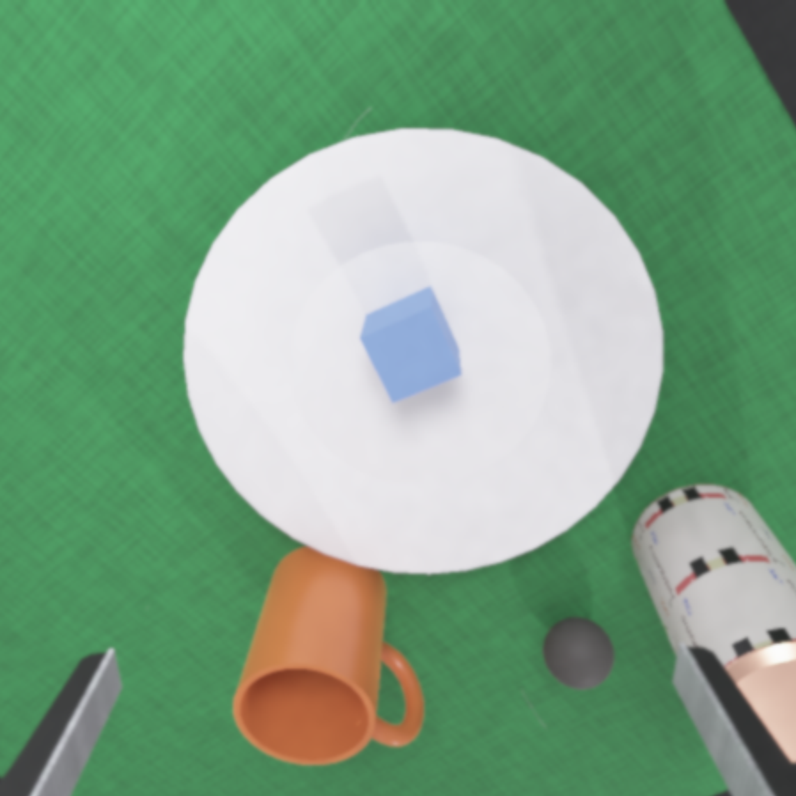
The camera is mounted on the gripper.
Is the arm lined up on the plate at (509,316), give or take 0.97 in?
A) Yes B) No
B
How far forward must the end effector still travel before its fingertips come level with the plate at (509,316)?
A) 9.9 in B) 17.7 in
A
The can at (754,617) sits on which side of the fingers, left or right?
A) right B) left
A
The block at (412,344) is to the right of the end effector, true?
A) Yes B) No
A
